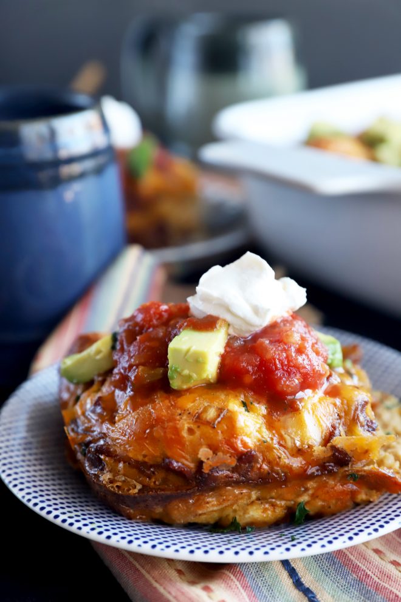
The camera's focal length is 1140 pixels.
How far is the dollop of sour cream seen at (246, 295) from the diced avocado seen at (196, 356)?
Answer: 23 millimeters
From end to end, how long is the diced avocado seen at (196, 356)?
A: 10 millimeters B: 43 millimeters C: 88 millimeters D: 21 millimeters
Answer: D
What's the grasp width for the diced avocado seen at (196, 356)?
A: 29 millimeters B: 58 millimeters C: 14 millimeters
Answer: C
